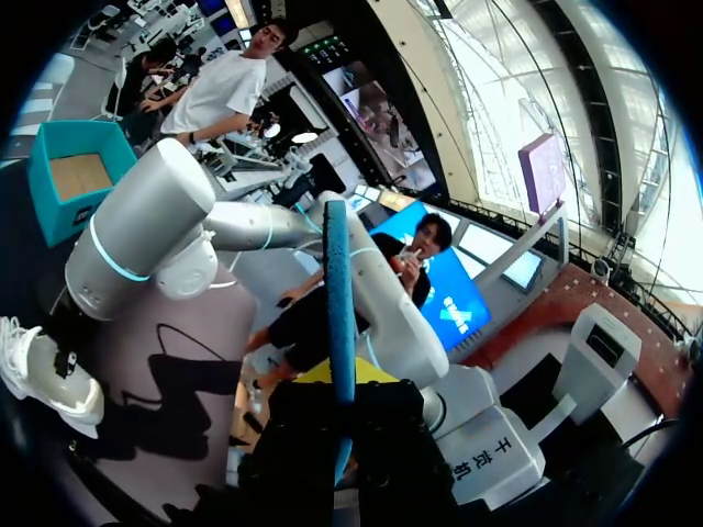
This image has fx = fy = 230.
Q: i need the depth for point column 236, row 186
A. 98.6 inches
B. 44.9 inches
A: A. 98.6 inches
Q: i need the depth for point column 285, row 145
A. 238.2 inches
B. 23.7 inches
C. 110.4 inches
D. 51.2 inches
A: A. 238.2 inches
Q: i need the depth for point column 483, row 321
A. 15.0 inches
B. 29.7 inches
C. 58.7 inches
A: C. 58.7 inches
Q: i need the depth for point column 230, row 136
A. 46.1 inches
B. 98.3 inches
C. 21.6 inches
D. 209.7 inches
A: B. 98.3 inches
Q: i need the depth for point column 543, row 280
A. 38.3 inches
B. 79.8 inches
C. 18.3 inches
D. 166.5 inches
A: B. 79.8 inches
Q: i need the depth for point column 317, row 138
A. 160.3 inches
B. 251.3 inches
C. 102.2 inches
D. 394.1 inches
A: B. 251.3 inches
